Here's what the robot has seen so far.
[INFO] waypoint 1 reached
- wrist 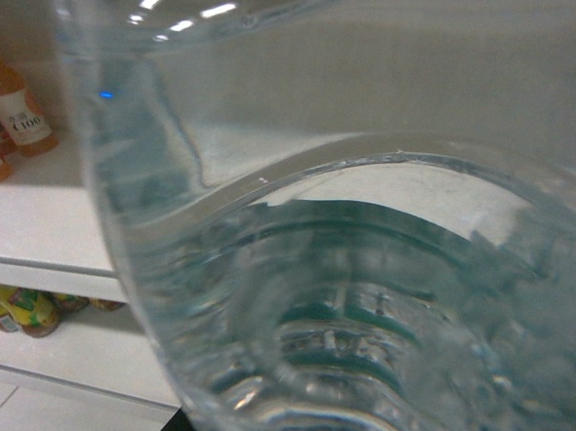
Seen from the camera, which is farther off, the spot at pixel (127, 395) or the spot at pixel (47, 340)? spot at pixel (47, 340)
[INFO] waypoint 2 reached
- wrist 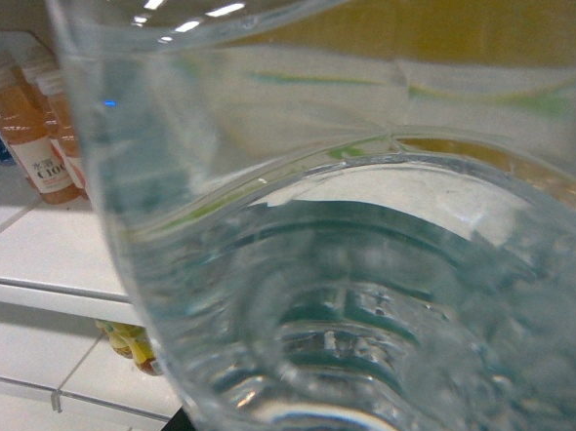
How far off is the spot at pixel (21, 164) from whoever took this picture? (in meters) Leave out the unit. 0.573
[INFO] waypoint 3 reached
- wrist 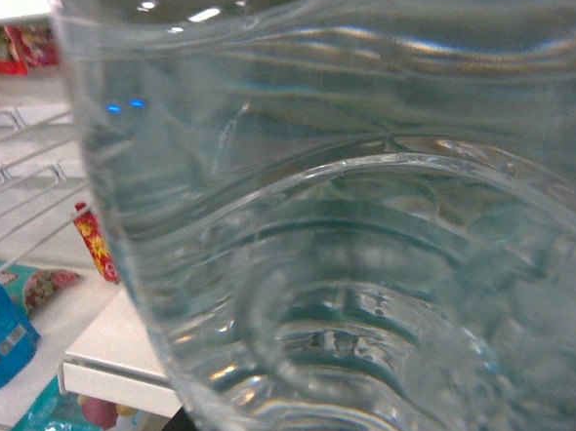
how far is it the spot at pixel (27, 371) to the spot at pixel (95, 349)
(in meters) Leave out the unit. 0.410
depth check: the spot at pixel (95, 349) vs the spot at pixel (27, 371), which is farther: spot at pixel (27, 371)
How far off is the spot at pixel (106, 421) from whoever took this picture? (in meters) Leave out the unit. 0.513
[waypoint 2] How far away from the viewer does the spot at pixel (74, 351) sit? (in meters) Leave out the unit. 0.735
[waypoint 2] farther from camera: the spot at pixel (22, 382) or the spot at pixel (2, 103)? spot at pixel (22, 382)
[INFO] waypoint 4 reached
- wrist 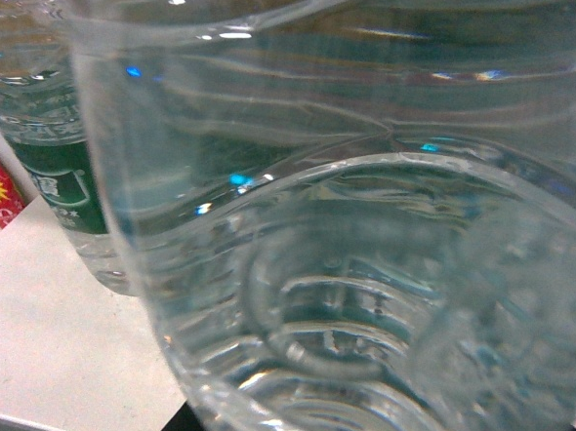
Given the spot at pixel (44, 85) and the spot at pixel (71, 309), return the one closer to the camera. spot at pixel (44, 85)
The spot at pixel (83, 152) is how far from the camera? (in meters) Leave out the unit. 0.176
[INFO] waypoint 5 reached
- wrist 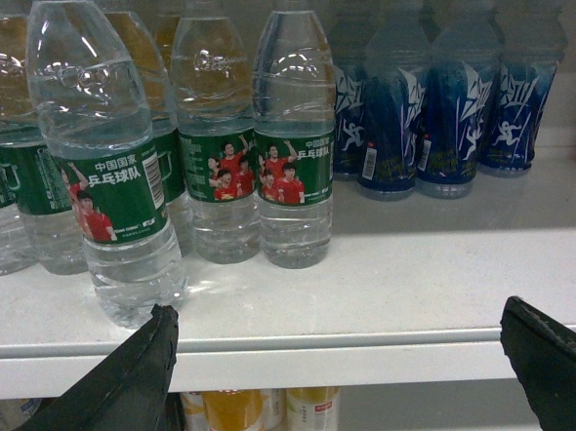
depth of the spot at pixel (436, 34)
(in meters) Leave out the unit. 0.404
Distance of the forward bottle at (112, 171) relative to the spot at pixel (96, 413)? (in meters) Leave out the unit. 0.183
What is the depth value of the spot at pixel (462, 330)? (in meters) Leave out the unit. 0.268
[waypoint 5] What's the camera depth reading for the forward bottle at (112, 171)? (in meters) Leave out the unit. 0.225
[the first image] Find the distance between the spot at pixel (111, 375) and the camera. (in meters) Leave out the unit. 0.635
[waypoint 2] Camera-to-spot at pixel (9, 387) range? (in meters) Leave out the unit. 0.716
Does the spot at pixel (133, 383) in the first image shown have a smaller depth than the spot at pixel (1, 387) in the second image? yes
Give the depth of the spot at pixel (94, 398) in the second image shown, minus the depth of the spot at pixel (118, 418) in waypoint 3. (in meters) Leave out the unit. 0.131
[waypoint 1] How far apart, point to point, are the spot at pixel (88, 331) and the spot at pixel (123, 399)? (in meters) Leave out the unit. 0.180
